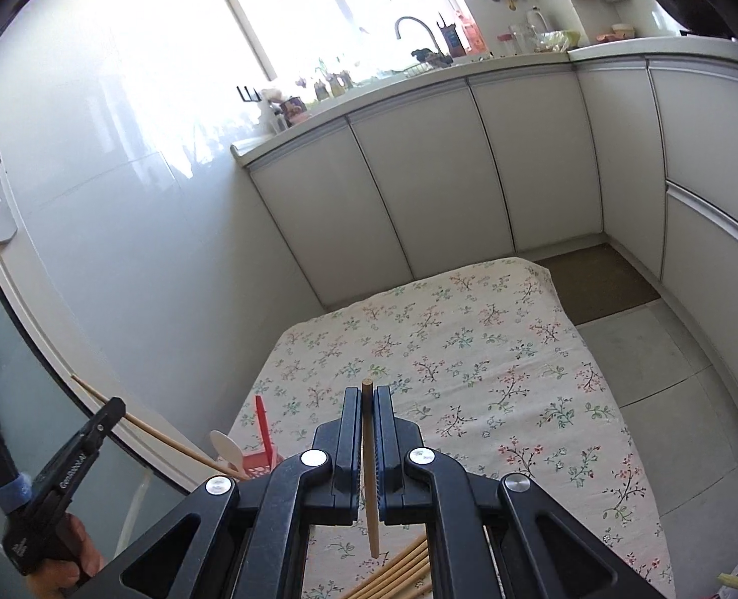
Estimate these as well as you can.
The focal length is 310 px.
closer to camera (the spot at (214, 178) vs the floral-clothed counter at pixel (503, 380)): The floral-clothed counter at pixel (503, 380).
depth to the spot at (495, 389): 15.4in.
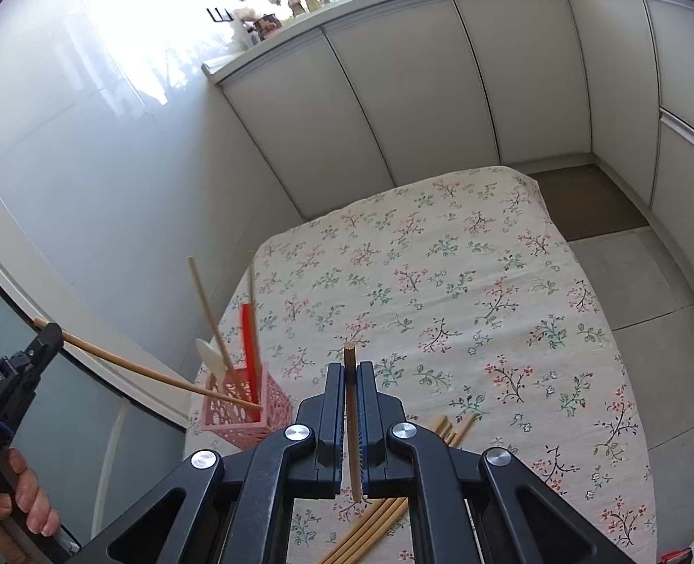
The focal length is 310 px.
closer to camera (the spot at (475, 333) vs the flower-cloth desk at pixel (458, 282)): The spot at (475, 333).
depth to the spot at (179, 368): 22.3in.
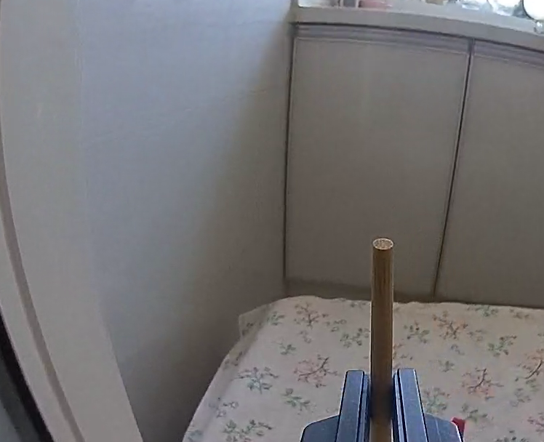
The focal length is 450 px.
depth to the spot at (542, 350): 20.0in.
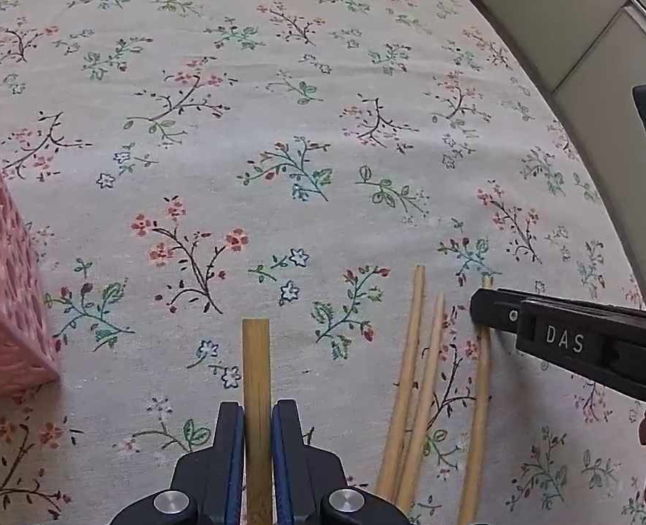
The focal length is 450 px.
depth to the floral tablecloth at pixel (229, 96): 10.0in.
